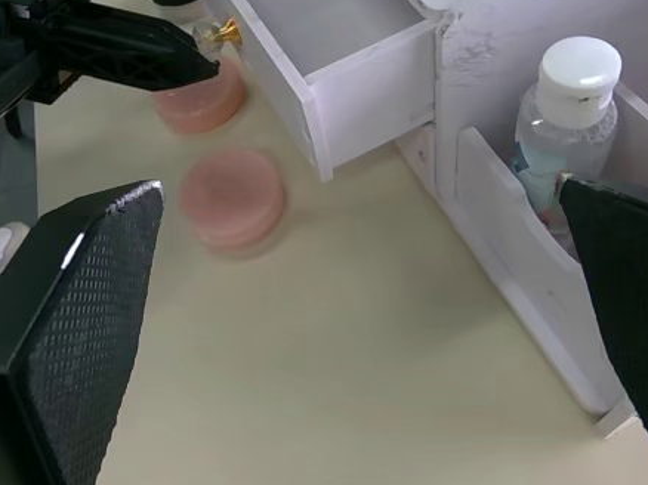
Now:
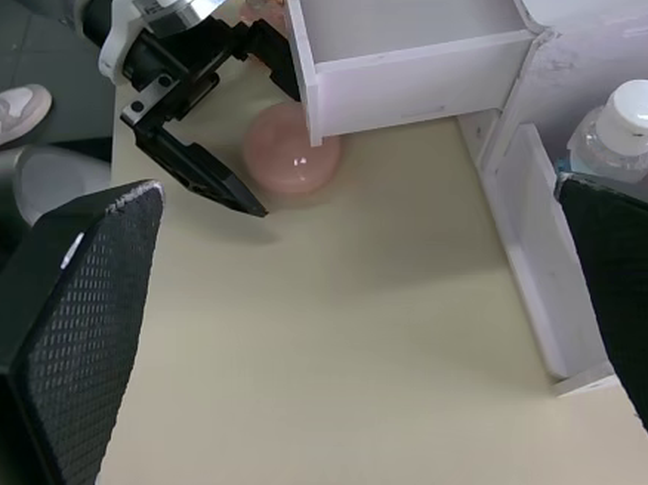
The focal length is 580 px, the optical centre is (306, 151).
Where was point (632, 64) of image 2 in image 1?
[556, 29]
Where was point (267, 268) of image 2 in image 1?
[223, 365]
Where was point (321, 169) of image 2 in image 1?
[265, 236]
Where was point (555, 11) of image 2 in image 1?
out of view
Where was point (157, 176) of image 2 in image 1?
hidden
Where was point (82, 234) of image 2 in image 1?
on the gripper
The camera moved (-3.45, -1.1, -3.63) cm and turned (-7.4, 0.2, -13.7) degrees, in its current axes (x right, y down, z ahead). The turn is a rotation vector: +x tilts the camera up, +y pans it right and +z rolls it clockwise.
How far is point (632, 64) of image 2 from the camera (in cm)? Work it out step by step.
Match in image 1: (556, 29)
Lens distortion: small
With the camera's turn undone = (556, 29) rotated by (7.4, -0.2, 13.7) degrees = (592, 15)
Disparity in y = 15 − 64 = -49 px
Pixels from centre = 15 − 151 = -136 px
Depth = (focal length × move down − pixels from centre × move ahead) / disparity = (580 × (-1.1) − (-136) × (-3.63)) / (-49) = (-638 − 493.68) / (-49) = -1131.68 / (-49) = 23.1 cm
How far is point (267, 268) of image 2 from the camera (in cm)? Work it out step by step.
Match in image 1: (223, 365)
Lens distortion: small
With the camera's turn undone = (223, 365) rotated by (7.4, -0.2, 13.7) degrees = (186, 259)
Disparity in x = 186 − 267 = -81 px
Pixels from centre = 186 − 306 = -120 px
Depth = (focal length × move right − pixels from centre × move ahead) / disparity = (580 × (-3.45) − (-120) × (-3.63)) / (-81) = (-2001 − 435.6) / (-81) = -2436.6 / (-81) = 30.1 cm
